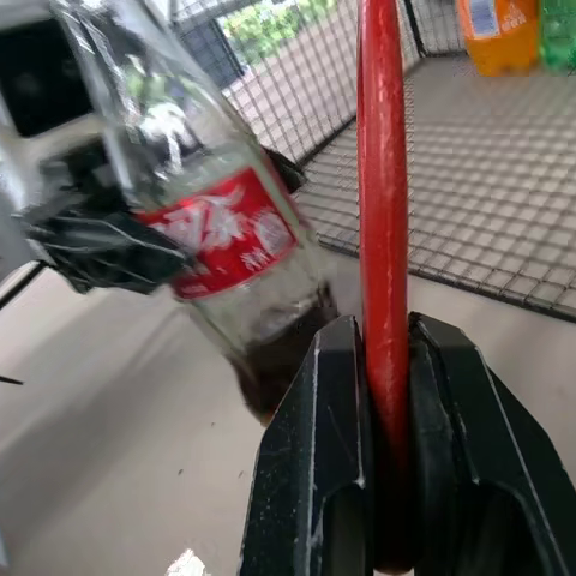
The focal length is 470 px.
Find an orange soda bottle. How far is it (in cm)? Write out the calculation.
Pixel: (501, 29)
Edge pixels: (466, 38), (538, 38)
Span in pixels = 538 - 466 = 72 px
Actual span ~ 5.0 cm
Distance from the camera = focal length * actual span / span in pixels = 470 * 5.0 / 72 = 32.6 cm
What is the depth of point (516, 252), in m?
0.241
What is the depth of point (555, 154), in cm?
28.2
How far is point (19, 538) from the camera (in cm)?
24.2
